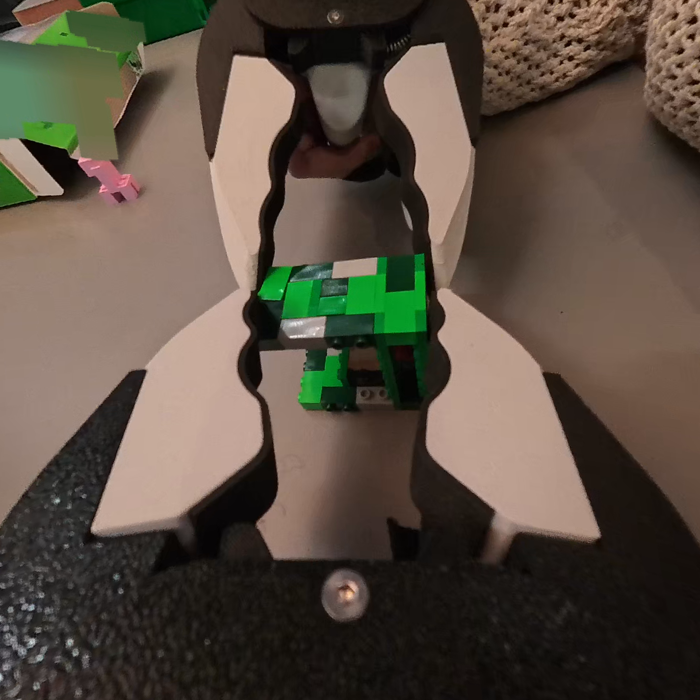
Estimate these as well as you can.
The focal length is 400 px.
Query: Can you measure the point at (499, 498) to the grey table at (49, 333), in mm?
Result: About 285 mm.
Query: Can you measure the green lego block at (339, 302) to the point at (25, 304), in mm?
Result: About 262 mm.
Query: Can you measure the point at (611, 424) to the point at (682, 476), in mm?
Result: About 25 mm.
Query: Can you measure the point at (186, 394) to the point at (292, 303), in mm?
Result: About 60 mm.
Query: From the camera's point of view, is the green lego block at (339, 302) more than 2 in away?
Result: yes
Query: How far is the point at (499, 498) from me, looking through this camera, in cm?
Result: Depth: 6.8 cm.
